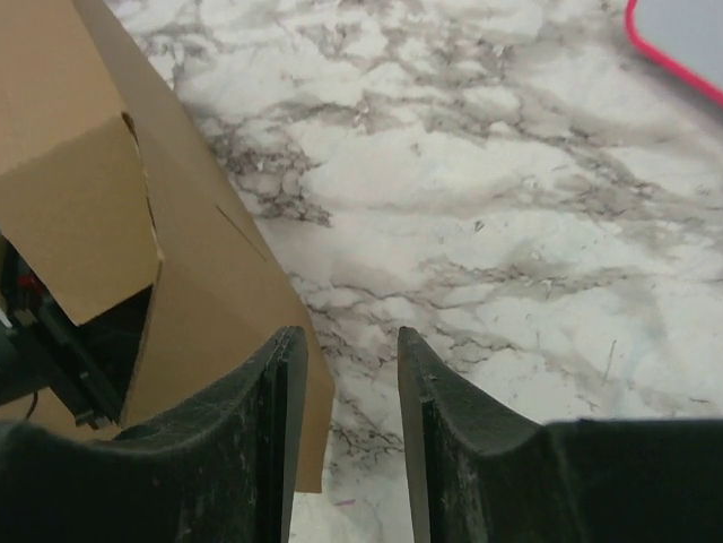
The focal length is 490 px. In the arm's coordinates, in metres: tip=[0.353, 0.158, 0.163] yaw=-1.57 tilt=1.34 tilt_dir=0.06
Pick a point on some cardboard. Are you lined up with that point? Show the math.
Cardboard: pixel (99, 186)
Going straight down, the gripper lands at: (435, 420)
Error right in the picture ≈ -0.088 m
Error up in the picture ≈ 0.058 m
Picture right, in the arm's axes = (cos(yaw), sin(yaw)) = (cos(-1.57), sin(-1.57)) = (0.001, -1.000)
Picture up, in the arm's axes = (-sin(yaw), cos(yaw)) = (1.000, 0.001)
Move = error right · picture right + error up · picture up = -0.088 · (0.001, -1.000) + 0.058 · (1.000, 0.001) = (0.058, 0.088) m
Goal = tip + move = (0.353, 0.158) + (0.058, 0.088) = (0.411, 0.246) m
Distance to move = √(0.058² + 0.088²) = 0.105 m
Lined up (within 0.02 m)? 0.105 ≥ 0.02, so no
